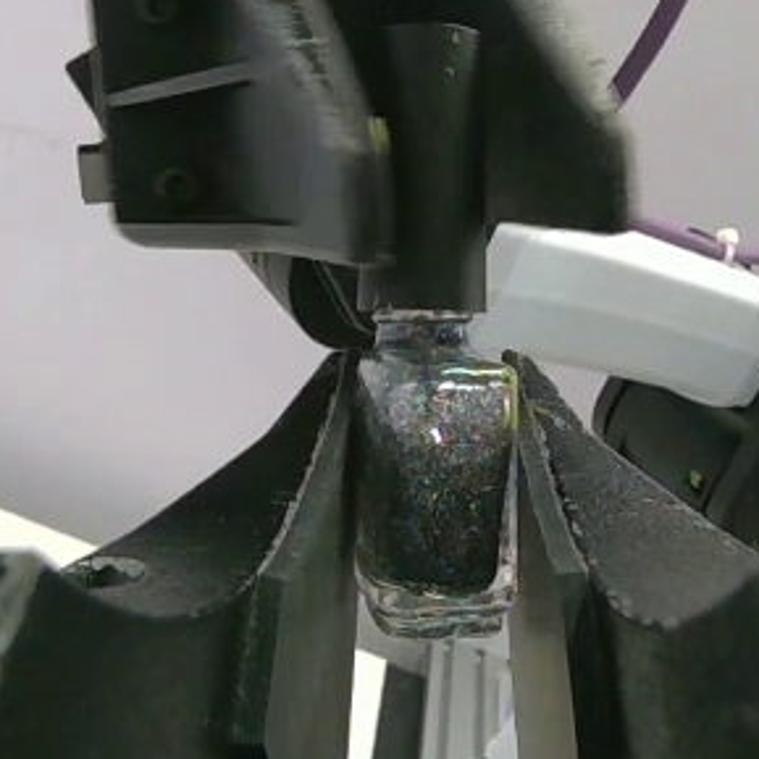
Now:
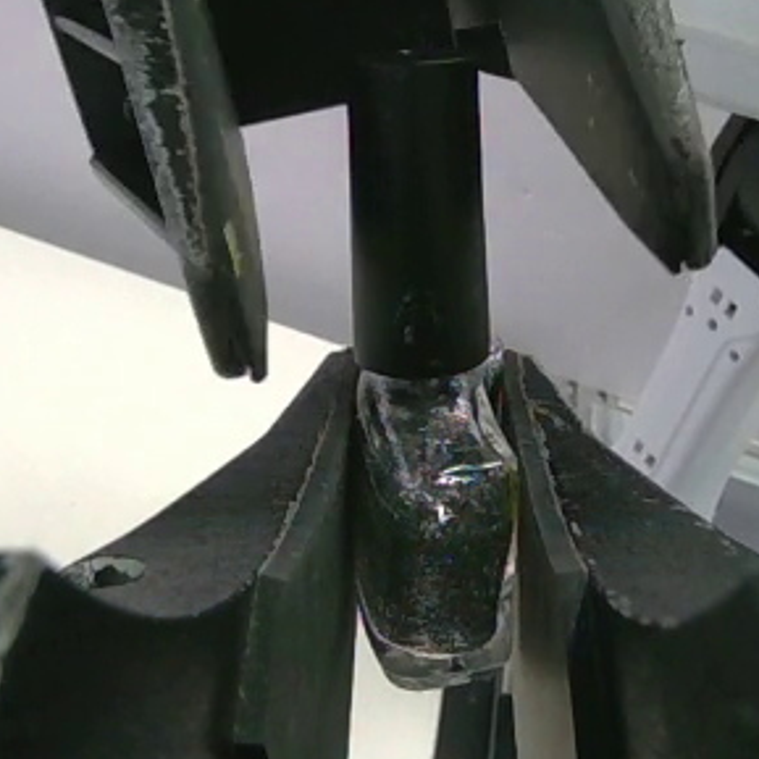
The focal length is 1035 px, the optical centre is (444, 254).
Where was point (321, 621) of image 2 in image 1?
on the gripper
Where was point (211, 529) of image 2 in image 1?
on the gripper
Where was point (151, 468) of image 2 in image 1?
hidden
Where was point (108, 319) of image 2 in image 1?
out of view
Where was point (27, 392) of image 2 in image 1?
out of view
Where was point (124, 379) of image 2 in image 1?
out of view
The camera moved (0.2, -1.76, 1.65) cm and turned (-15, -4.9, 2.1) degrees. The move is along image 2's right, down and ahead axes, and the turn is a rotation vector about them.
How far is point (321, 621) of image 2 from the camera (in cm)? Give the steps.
Match in image 1: it moves with the camera, so can't triangulate
Depth by eye ≈ 9.9 cm
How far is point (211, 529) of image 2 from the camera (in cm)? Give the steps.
Match in image 1: it moves with the camera, so can't triangulate
Depth by eye ≈ 8.6 cm
